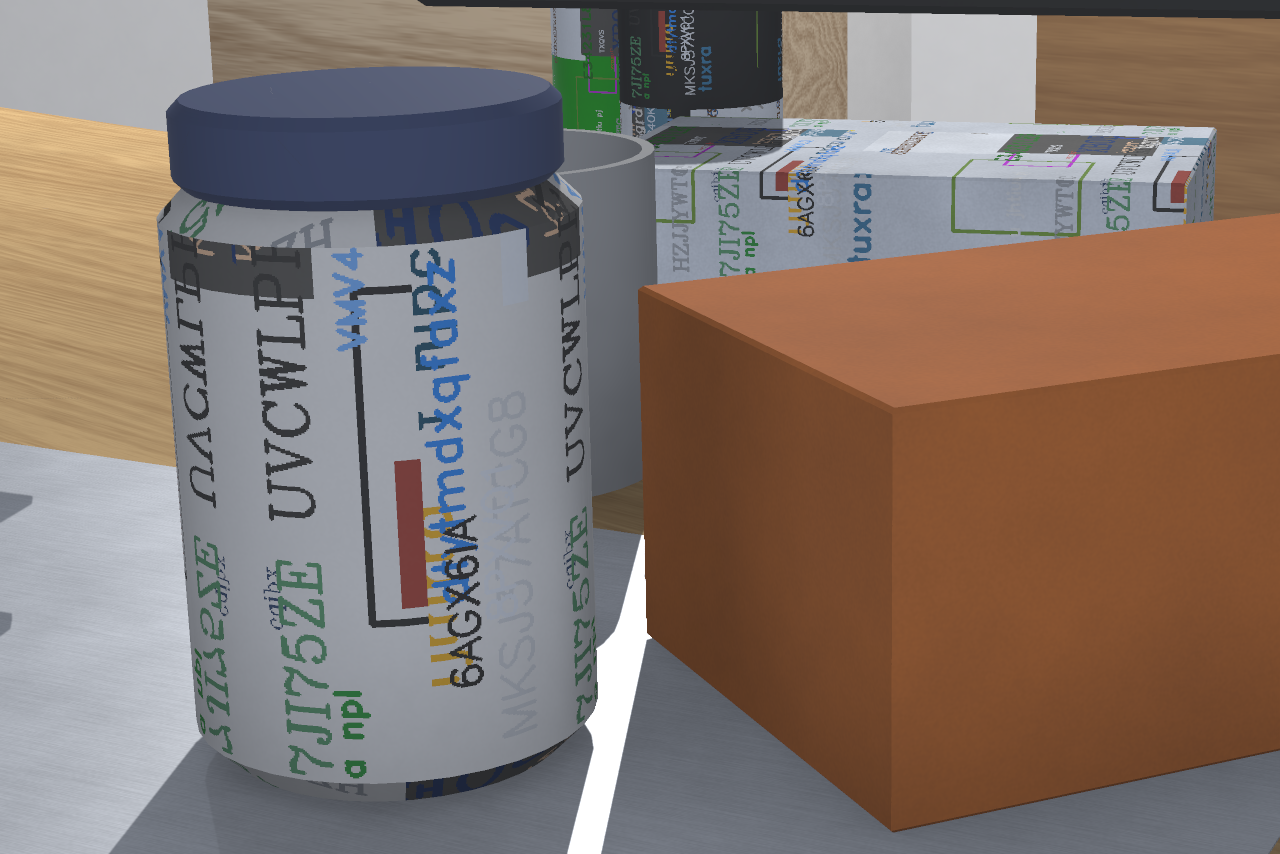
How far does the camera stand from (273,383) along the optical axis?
393 millimetres

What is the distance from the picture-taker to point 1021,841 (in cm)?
39.6

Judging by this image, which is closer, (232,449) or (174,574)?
(232,449)

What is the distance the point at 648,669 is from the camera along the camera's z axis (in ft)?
1.55

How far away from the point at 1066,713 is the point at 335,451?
0.425ft

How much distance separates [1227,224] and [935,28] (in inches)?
138.82

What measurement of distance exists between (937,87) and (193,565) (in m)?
3.67

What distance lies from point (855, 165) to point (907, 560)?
0.30 m

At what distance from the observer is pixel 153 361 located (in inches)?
28.63

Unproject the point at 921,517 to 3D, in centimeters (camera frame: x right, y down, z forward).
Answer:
(4.5, 1.4, 38.6)

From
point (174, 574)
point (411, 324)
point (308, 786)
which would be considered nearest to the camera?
point (411, 324)

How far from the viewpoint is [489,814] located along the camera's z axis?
16.18 inches

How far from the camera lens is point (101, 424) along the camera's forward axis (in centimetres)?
66.0

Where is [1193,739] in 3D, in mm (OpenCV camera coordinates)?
(96, 54, 419)

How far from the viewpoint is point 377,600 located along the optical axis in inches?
15.78

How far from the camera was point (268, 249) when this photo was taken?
0.39 m

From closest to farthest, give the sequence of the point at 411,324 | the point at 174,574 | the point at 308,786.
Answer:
the point at 411,324, the point at 308,786, the point at 174,574

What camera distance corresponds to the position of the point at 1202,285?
459 millimetres

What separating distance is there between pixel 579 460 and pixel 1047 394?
0.272 feet

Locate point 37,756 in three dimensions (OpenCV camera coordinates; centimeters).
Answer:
(-10.9, 6.0, 44.0)

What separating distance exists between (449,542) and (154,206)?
61.1 cm
